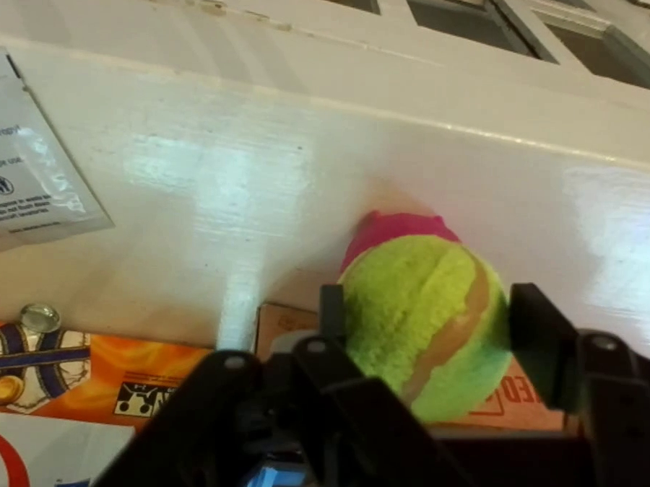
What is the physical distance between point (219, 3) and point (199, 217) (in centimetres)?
12.3

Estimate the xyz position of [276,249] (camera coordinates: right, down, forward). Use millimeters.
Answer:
(-21, 3, 238)

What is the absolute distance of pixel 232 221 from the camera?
0.744 feet

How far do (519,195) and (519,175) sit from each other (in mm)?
10

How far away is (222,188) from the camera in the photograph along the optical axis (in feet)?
0.706

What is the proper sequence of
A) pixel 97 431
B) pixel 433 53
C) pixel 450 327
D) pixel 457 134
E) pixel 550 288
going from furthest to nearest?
pixel 433 53
pixel 550 288
pixel 97 431
pixel 457 134
pixel 450 327

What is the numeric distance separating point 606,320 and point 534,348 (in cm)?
16.2

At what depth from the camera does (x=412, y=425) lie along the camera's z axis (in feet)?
0.296

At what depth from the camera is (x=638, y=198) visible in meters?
0.223

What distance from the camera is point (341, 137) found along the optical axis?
20.1 cm

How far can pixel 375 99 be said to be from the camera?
0.653 feet

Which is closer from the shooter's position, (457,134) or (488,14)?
(457,134)

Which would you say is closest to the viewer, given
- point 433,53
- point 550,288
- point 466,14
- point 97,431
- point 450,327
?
point 450,327

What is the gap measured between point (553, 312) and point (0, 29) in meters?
0.194

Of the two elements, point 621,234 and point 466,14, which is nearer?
point 621,234

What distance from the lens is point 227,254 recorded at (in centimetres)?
23.9

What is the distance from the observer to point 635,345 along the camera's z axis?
0.960 ft

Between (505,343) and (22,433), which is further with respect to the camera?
(22,433)

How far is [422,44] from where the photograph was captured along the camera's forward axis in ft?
1.040

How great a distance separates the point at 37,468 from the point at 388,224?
16.8cm

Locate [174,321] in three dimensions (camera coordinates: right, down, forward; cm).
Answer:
(-7.6, 3.9, 26.8)

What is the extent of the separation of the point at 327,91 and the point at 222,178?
5.4 cm

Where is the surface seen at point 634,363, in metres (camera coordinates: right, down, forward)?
(0.069, 0.027, 0.116)
